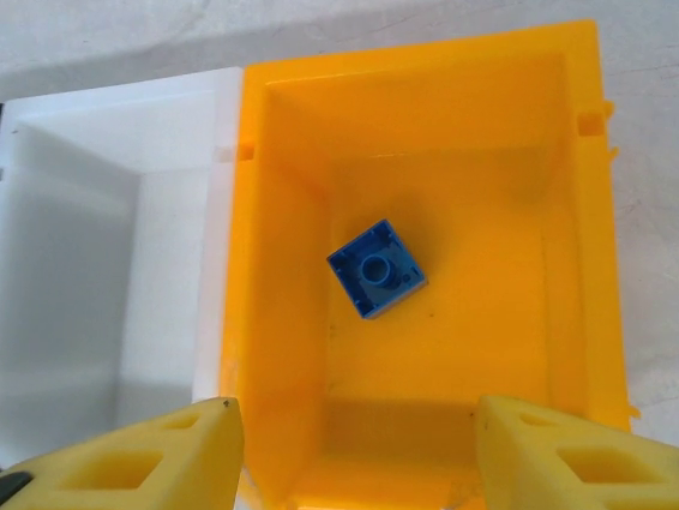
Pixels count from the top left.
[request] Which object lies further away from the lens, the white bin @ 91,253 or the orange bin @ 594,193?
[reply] white bin
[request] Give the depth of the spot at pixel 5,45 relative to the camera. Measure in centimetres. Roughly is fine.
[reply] 34
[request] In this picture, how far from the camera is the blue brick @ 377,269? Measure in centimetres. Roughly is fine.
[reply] 21
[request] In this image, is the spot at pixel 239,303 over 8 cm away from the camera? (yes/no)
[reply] yes
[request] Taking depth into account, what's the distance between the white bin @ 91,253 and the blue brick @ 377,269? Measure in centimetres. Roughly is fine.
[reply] 14
